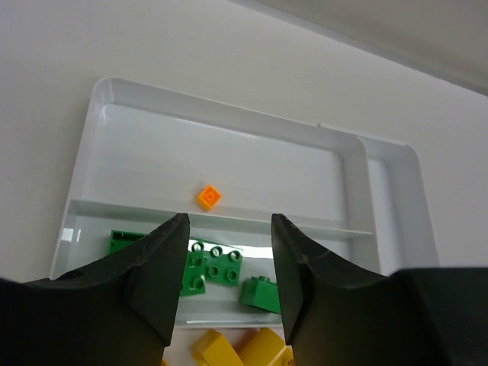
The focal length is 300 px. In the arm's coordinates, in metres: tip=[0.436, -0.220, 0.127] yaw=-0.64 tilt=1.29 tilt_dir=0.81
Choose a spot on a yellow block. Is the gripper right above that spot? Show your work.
Yellow block: pixel (212, 350)
Going straight down, the gripper lands at: (194, 249)
Gap right in the picture ≈ 0.015 m
Gap up in the picture ≈ -0.069 m
Picture right, in the arm's axes = (cos(yaw), sin(yaw)) = (cos(-0.64), sin(-0.64)) = (0.802, -0.597)
Picture up, in the arm's axes = (-sin(yaw), cos(yaw)) = (0.597, 0.802)
Move = gap right × picture right + gap up × picture up = 0.015 × (0.802, -0.597) + (-0.069) × (0.597, 0.802) = (-0.029, -0.064) m
Target = tip + move = (0.436, -0.220) + (-0.029, -0.064) = (0.407, -0.284) m
Distance to move = √((-0.029)² + (-0.064)²) = 0.070 m
Lined up (within 0.02 m)? 0.070 ≥ 0.02, so no
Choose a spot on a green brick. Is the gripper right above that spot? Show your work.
Green brick: pixel (260, 291)
Going straight down, the gripper lands at: (194, 249)
Gap right in the picture ≈ 0.051 m
Gap up in the picture ≈ -0.030 m
Picture right, in the arm's axes = (cos(yaw), sin(yaw)) = (cos(-0.64), sin(-0.64)) = (0.802, -0.597)
Picture up, in the arm's axes = (-sin(yaw), cos(yaw)) = (0.597, 0.802)
Move = gap right × picture right + gap up × picture up = 0.051 × (0.802, -0.597) + (-0.030) × (0.597, 0.802) = (0.023, -0.055) m
Target = tip + move = (0.436, -0.220) + (0.023, -0.055) = (0.459, -0.275) m
Distance to move = √(0.023² + (-0.055)²) = 0.060 m
Lined up (within 0.02 m)? 0.060 ≥ 0.02, so no
